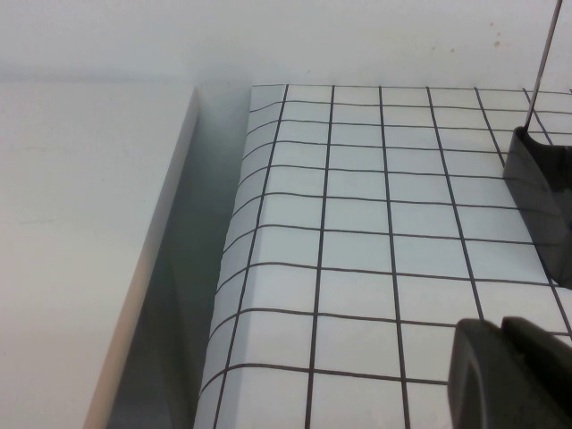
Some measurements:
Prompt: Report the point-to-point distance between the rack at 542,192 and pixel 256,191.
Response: Approximately 20.2 cm.

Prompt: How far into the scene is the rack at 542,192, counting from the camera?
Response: About 36.0 cm.

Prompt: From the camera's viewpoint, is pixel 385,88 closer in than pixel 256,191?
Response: no

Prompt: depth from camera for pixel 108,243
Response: About 37.4 cm.

